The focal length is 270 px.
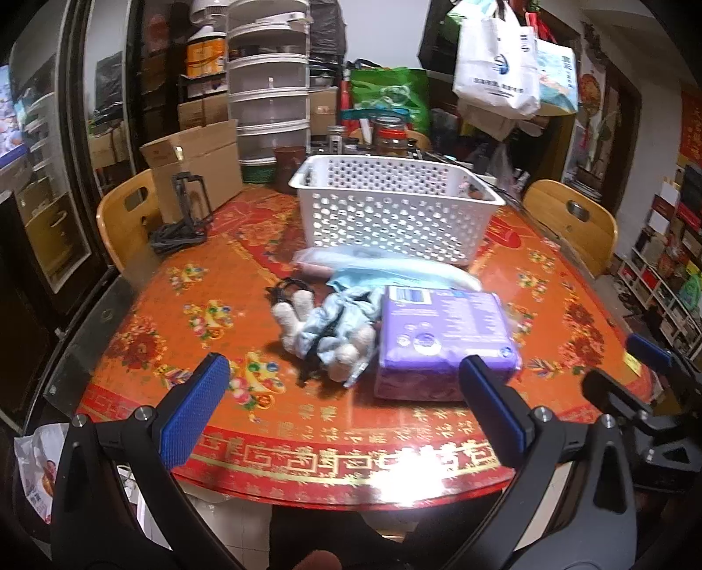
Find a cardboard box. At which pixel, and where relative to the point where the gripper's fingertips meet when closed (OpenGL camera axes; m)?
(194, 168), offset (-0.305, 0.259, -0.332)

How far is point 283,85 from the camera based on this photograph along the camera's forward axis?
57.4 cm

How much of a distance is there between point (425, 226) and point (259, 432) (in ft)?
1.049

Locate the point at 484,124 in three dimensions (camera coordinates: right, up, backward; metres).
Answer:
(0.540, 0.588, -0.816)

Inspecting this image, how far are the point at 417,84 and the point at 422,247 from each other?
3.526 ft

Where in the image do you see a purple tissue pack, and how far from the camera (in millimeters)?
(443, 337), 207 millimeters

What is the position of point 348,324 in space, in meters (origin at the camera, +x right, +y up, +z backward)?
(0.004, -0.043, -0.249)

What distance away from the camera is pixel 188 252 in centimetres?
43.8

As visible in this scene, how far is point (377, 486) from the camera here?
0.175 metres

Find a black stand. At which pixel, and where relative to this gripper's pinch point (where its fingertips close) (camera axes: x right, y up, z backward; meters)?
[179,236], offset (-0.317, 0.114, -0.321)

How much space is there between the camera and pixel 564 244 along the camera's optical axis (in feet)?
2.038

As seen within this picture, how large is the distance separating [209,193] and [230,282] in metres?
0.286

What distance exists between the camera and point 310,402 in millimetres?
240

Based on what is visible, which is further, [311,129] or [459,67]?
[311,129]

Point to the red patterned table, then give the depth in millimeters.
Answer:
[306,433], 214 millimeters

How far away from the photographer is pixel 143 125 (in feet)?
2.300

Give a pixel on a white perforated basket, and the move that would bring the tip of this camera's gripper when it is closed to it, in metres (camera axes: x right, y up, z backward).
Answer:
(390, 210), offset (0.061, 0.123, -0.214)

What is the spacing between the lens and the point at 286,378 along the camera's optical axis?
0.851ft

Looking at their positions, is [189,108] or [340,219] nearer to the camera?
[340,219]

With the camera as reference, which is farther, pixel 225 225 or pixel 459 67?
pixel 459 67

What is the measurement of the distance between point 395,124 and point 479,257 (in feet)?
1.623

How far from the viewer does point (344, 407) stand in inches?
9.31
